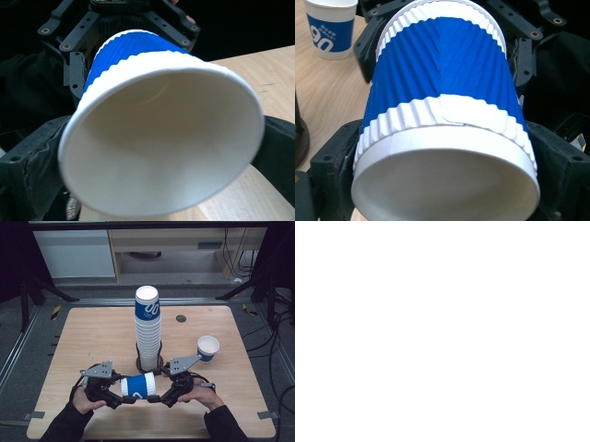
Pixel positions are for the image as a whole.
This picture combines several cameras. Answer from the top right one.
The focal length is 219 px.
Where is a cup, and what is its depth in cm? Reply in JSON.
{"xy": [444, 101], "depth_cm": 5.8}
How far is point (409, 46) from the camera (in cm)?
7.9
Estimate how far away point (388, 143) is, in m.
0.06
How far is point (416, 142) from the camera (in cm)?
5.2
